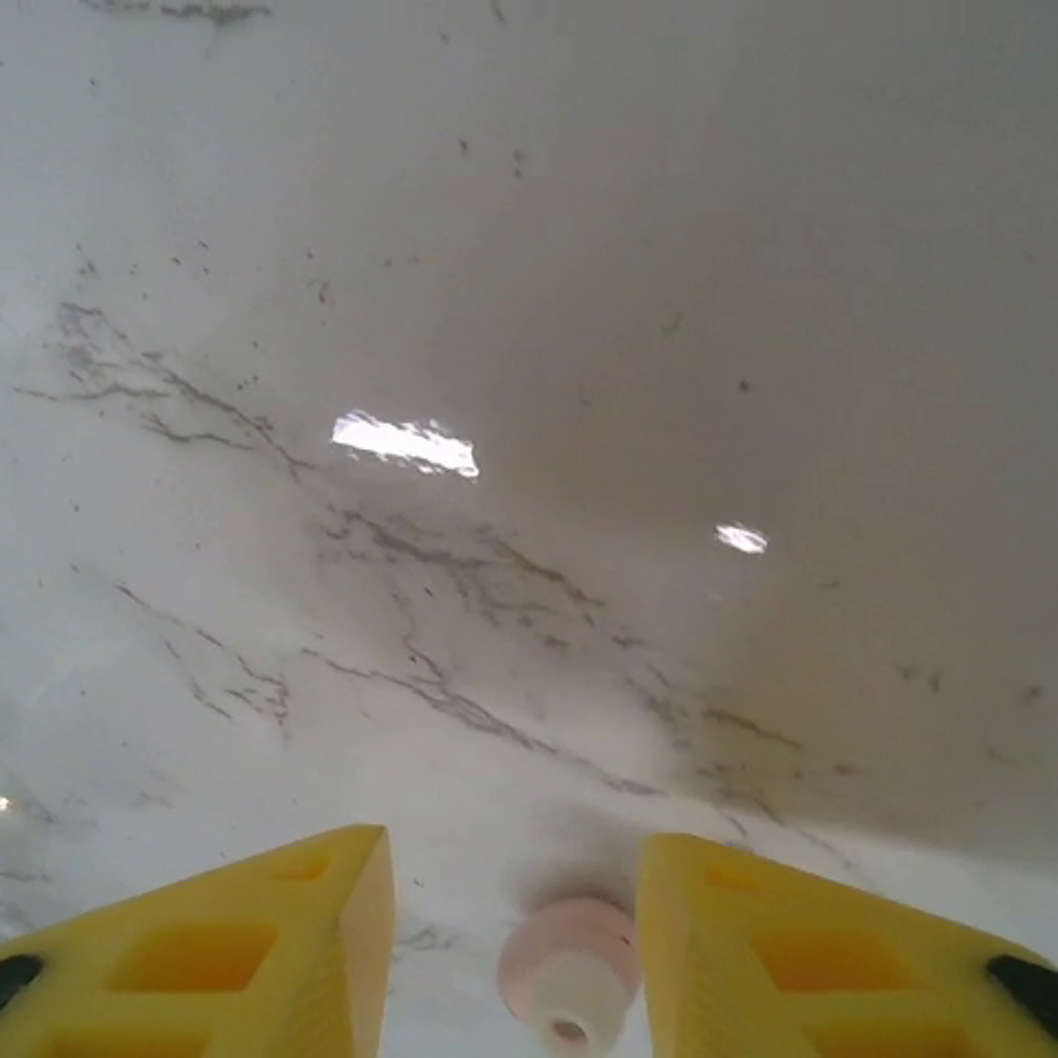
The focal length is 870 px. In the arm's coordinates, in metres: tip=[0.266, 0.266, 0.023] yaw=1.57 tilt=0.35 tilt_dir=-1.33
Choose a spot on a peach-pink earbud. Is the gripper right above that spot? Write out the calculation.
Peach-pink earbud: pixel (567, 984)
Spot straight below the gripper: (557, 769)
Error right in the picture ≈ 0.006 m
Error up in the picture ≈ -0.023 m
Picture right, in the arm's axes = (cos(yaw), sin(yaw)) = (cos(1.57), sin(1.57)) = (0.001, 1.000)
Picture up, in the arm's axes = (-sin(yaw), cos(yaw)) = (-1.000, 0.001)
Move = error right · picture right + error up · picture up = 0.006 · (0.001, 1.000) + (-0.023) · (-1.000, 0.001) = (0.023, 0.006) m
Goal = tip + move = (0.266, 0.266) + (0.023, 0.006) = (0.289, 0.272) m
Length of the move = √(0.023² + 0.006²) = 0.024 m
Lined up (within 0.02 m)? 0.024 ≥ 0.02, so no
